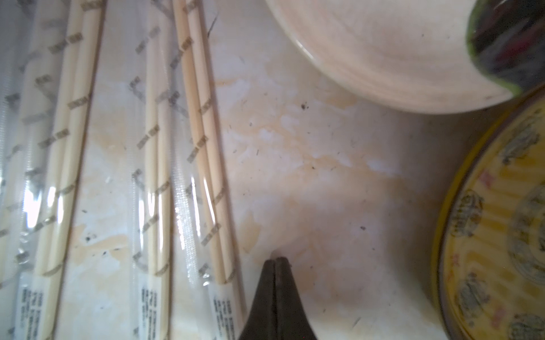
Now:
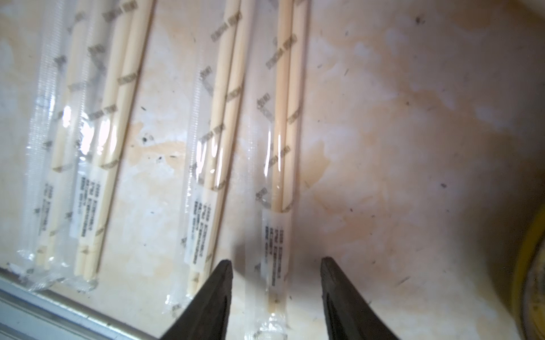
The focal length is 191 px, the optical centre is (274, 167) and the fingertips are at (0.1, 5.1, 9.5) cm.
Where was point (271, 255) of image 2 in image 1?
[223, 327]
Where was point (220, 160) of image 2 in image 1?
[160, 246]
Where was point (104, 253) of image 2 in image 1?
out of view
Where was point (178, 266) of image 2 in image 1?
out of view
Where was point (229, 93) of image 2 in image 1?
[158, 188]
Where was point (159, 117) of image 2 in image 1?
[100, 216]
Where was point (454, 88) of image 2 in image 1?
[346, 150]
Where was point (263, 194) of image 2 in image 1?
[205, 269]
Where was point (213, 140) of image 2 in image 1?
[150, 229]
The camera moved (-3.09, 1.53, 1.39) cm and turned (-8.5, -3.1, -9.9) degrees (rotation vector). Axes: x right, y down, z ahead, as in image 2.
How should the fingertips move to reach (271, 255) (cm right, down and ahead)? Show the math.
Same point in image 1: (223, 327)
Lens distortion: small
Corrected for the turn = (223, 327) rotated by (8.5, 3.1, 9.9) degrees = (217, 273)
Shift in x = 217 - 271 = -54 px
Pixels from centre = 217 - 274 = -57 px
Depth = (focal length × move right - pixels from centre × move ahead) / shift = (191 × (-3.09) - (-57) × 1.39) / (-54) = (-590.19 - (-79.23)) / (-54) = -510.96 / (-54) = 9.5 cm
Right of the camera ≈ -0.2 cm
Down from the camera ≈ 4.1 cm
From the fingertips = (right, down, depth) - fingertips = (-0.2, 4.1, 9.5) - (0.1, 5.1, 9.5) = (-0.3, -1.0, 0.0) cm
Between the fingers? yes
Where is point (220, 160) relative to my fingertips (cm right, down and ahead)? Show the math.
Same point in image 1: (160, 246)
Lens distortion: small
Corrected for the turn = (160, 246) rotated by (8.5, 3.1, 9.9) degrees = (169, 195)
Shift in x = 169 - 220 = -51 px
Pixels from centre = 169 - 274 = -105 px
Depth = (focal length × move right - pixels from centre × move ahead) / shift = (191 × (-3.09) - (-105) × 1.39) / (-51) = (-590.19 - (-145.95)) / (-51) = -444.24 / (-51) = 8.7 cm
Right of the camera = (x - centre x) × depth / focal length = (220 - 274) × 8.7 / 191 = -2.5 cm
Down from the camera = (y - centre y) × depth / focal length = (160 - 167) × 8.7 / 191 = -0.3 cm
From the fingertips = (right, down, depth) - fingertips = (-2.5, -0.3, 8.7) - (0.1, 5.1, 9.5) = (-2.6, -5.4, -0.8) cm
Between the fingers? no
